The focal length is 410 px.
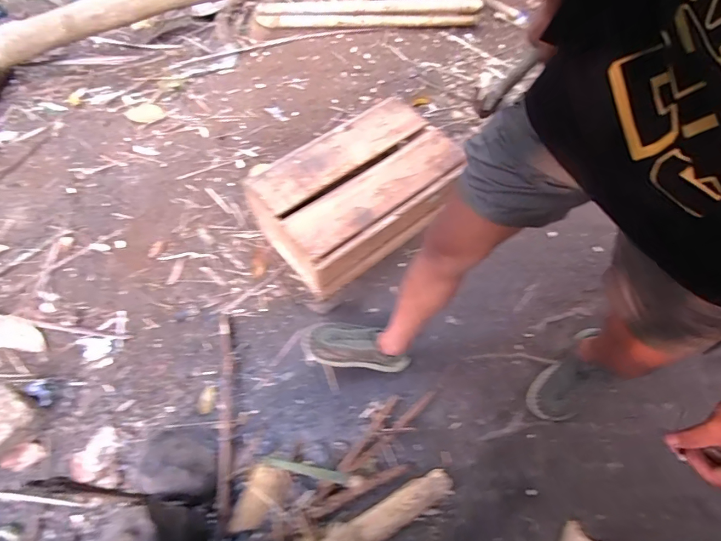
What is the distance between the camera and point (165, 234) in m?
1.24

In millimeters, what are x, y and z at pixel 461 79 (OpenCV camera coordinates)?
(405, -772, 1635)

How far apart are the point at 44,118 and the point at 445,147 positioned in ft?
4.86

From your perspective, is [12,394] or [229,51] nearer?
[12,394]

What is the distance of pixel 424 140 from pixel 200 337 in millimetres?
832

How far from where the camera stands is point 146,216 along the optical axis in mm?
1276

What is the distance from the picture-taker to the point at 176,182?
133.3 centimetres

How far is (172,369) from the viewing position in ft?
3.38

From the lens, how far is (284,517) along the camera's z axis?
816mm

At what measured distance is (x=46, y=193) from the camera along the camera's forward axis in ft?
4.29

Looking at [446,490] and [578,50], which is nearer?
[578,50]

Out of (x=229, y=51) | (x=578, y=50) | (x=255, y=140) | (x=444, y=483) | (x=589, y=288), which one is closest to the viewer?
(x=578, y=50)

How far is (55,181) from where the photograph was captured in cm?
133.3

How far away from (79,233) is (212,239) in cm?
40.0

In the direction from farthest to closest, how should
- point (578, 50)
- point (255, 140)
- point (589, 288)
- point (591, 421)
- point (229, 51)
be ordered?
point (229, 51) > point (255, 140) > point (589, 288) > point (591, 421) > point (578, 50)

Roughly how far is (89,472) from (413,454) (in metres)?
0.71

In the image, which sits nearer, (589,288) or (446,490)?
(446,490)

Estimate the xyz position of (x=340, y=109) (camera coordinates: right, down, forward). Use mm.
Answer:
(-76, -608, 1528)

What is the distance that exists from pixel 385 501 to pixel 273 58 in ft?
5.38

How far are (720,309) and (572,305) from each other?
68.9 centimetres

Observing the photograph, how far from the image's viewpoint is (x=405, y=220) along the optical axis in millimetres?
1190

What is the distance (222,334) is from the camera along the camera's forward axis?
3.551 ft

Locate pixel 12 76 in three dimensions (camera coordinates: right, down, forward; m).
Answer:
(-1.377, -0.769, 1.596)
